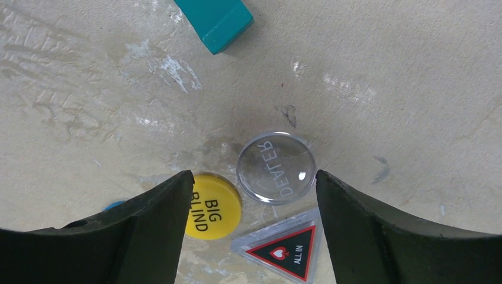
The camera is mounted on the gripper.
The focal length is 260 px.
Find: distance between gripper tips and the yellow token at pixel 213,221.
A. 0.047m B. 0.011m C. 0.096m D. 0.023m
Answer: A
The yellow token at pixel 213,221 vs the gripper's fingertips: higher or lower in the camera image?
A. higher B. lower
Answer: B
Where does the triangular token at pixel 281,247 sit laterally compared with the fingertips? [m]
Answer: right 0.020m
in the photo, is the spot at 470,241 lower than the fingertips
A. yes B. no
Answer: A
